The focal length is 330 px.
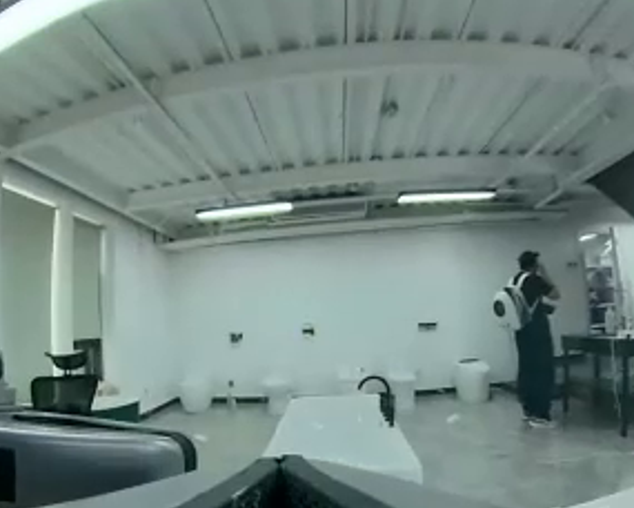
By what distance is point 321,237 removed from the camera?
15.753 ft

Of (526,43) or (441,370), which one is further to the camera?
(441,370)

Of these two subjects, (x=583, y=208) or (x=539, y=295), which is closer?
(x=539, y=295)

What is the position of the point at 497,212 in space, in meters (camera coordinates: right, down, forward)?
(2.496, -0.601, 4.468)

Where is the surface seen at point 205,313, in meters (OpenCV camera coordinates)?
(-1.650, 0.866, 4.749)

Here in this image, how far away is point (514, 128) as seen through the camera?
299.2cm

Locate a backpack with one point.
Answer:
(506, 306)

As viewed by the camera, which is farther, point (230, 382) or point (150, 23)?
point (230, 382)

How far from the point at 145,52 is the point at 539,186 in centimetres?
445.4

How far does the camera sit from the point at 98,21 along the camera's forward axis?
1.454 meters

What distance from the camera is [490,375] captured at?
4.015 meters

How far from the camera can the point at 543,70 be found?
6.322 ft

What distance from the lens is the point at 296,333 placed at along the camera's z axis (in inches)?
182.93

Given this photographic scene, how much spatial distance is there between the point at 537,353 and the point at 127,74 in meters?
3.959

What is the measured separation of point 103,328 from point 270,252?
8.088 feet

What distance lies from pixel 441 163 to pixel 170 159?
9.260ft

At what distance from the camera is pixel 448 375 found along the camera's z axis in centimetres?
449.3

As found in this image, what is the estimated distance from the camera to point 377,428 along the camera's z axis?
1.825 metres
